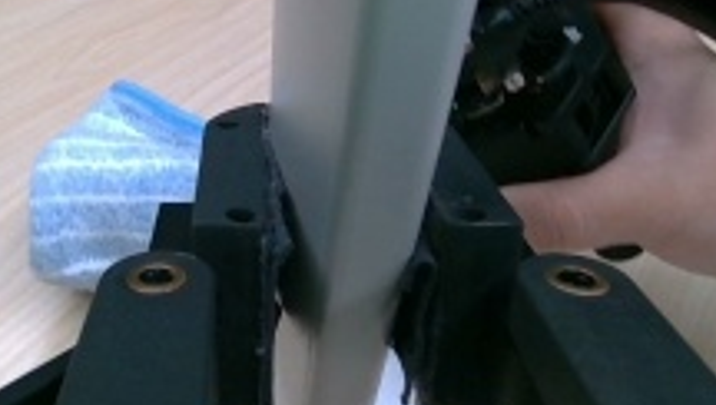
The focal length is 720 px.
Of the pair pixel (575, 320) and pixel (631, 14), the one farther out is pixel (631, 14).
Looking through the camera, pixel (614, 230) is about 22 centimetres away.
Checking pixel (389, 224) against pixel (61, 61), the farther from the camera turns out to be pixel (61, 61).
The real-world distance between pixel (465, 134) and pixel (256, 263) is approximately 15 centimetres.
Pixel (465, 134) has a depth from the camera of 22 centimetres.
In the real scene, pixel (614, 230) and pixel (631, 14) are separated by 7 centimetres, point to point.
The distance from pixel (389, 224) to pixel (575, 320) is 2 centimetres.
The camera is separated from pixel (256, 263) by 8 centimetres.
